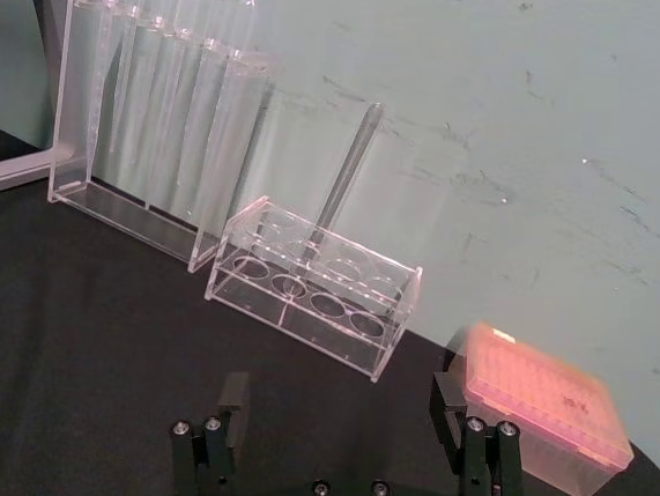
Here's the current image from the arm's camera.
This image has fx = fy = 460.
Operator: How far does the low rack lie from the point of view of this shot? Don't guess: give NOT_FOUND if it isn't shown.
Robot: Around 41.7 cm.
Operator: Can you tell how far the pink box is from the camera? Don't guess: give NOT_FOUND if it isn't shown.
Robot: Around 32.2 cm.
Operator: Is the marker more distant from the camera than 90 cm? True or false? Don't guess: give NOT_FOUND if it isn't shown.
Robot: NOT_FOUND
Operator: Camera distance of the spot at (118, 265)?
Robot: Around 36.3 cm.
